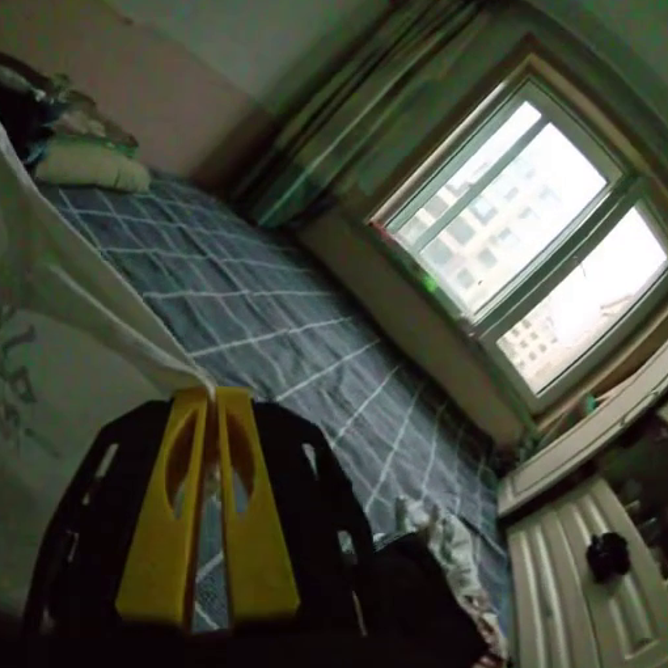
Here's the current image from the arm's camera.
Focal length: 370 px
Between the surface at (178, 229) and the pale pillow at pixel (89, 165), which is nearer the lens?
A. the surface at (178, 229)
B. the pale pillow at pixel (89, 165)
B.

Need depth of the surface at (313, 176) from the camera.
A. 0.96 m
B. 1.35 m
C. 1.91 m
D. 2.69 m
D.

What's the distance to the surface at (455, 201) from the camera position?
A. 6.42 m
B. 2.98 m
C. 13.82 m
B.

